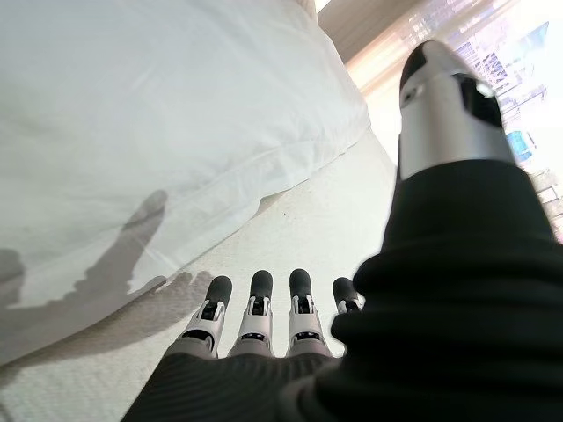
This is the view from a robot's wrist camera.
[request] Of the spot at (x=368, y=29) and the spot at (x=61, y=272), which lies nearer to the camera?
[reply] spot at (x=61, y=272)
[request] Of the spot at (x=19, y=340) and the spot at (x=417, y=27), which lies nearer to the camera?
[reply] spot at (x=19, y=340)
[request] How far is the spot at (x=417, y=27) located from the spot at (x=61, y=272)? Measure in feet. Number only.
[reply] 8.0
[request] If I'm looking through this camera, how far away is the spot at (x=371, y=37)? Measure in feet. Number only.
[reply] 6.5
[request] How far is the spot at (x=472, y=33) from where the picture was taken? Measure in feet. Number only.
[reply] 6.0
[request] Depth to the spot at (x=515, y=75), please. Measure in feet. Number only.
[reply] 6.0
